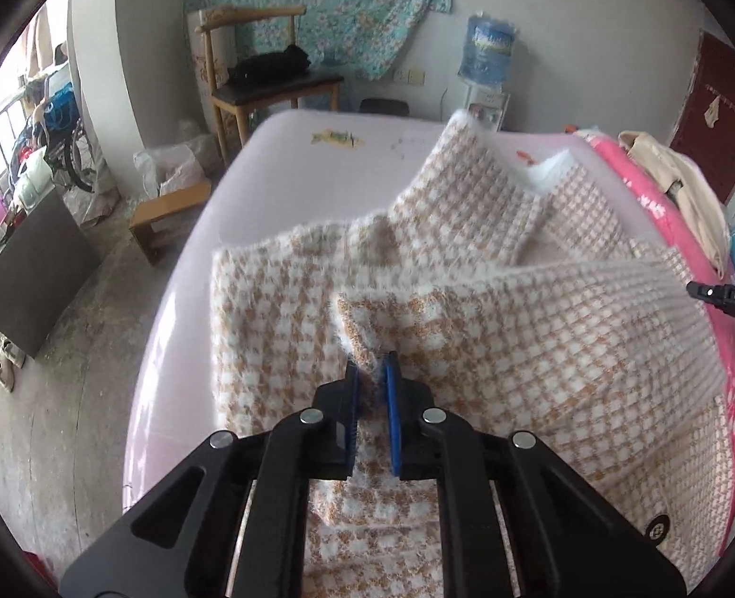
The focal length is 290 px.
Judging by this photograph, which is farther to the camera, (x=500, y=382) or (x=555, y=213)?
(x=555, y=213)

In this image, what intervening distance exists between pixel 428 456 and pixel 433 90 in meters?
1.75

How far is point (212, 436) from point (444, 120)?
1.77 m

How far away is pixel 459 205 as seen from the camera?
0.683ft

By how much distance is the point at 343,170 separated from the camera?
287 millimetres

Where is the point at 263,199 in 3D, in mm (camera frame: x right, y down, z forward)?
(-99, -93, 253)

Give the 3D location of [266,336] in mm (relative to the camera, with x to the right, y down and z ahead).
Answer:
(-52, 20, 143)

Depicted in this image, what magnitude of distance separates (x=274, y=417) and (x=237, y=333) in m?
0.05

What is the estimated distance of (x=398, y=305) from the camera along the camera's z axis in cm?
14.8

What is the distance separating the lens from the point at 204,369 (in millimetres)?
157

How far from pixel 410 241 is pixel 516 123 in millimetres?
1813

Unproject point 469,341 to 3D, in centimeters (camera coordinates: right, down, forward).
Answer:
(5.1, 2.2, 13.9)

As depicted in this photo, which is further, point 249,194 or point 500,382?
point 249,194

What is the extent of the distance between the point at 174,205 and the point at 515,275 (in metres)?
0.90

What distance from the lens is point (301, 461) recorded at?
0.06 meters

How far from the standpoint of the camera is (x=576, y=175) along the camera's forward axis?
229 mm

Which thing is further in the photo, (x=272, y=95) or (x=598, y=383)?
(x=272, y=95)

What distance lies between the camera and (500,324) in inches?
5.77

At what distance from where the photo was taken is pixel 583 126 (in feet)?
4.34

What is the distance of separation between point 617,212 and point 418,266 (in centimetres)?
33.5

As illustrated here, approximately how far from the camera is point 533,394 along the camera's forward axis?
0.13 m

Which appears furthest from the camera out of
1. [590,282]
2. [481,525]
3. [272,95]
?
[272,95]

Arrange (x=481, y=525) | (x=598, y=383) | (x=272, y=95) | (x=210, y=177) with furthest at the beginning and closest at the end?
1. (x=210, y=177)
2. (x=272, y=95)
3. (x=598, y=383)
4. (x=481, y=525)
